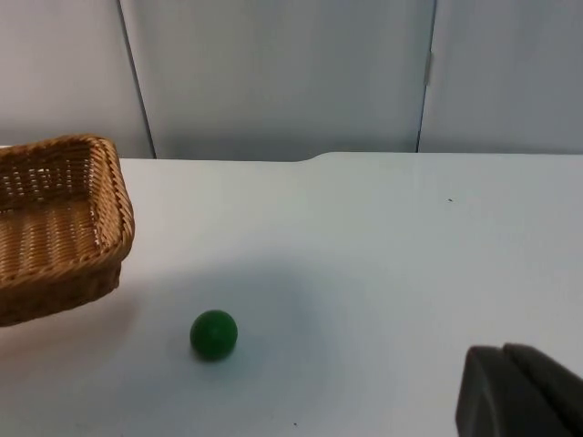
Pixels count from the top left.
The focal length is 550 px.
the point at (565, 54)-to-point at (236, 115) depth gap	10.8 centimeters
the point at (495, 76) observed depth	74.4 centimeters
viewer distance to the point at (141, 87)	81.0 centimeters
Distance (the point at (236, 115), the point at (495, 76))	36.2 centimeters
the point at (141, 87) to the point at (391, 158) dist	37.4 centimeters
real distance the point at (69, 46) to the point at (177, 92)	15.6 centimeters
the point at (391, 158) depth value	78.2 centimeters
